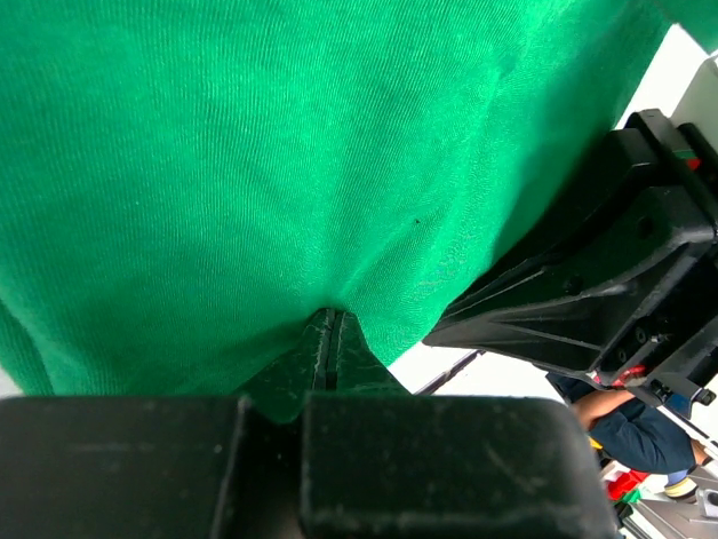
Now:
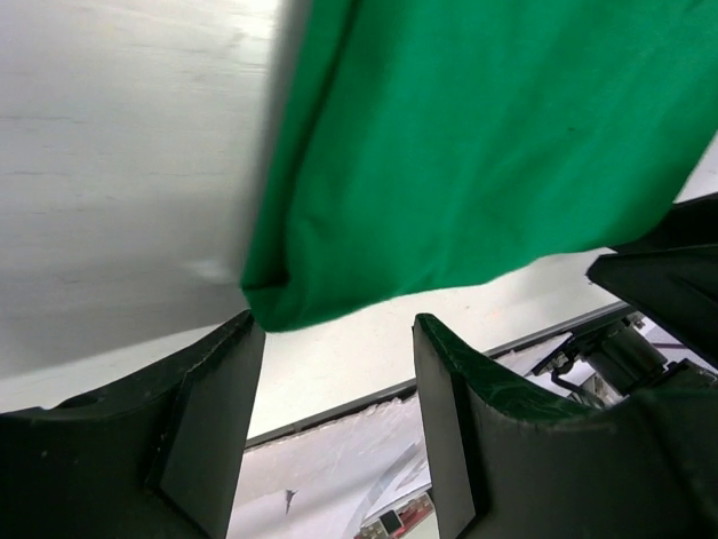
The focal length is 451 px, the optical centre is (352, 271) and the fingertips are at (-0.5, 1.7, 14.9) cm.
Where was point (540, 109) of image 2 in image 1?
[365, 227]
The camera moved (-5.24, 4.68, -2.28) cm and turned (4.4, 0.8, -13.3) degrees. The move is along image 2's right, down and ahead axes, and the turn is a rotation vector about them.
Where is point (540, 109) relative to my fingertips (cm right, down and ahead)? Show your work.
Match in image 1: (365, 227)
Lens distortion: small
With the camera's turn undone = (365, 227) rotated by (-4.4, -0.8, 13.3) degrees = (364, 265)
Disparity in x = 364 - 540 = -176 px
Pixels from centre = 364 - 352 = 12 px
Depth = (focal length * move right - pixels from centre * move ahead) / disparity = (451 * (-5.24) - 12 * (-2.28)) / (-176) = (-2363.24 - (-27.36)) / (-176) = -2335.88 / (-176) = 13.3 cm
Right of the camera = (x - centre x) * depth / focal length = (540 - 352) * 13.3 / 451 = 5.5 cm
Down from the camera = (y - centre y) * depth / focal length = (109 - 271) * 13.3 / 451 = -4.8 cm
Offset = (right, down, depth) - fingertips = (5.5, -4.8, 13.3) - (-0.5, 1.7, 14.9) = (6.0, -6.5, -1.6) cm
Would the fingertips close on that exact spot? no
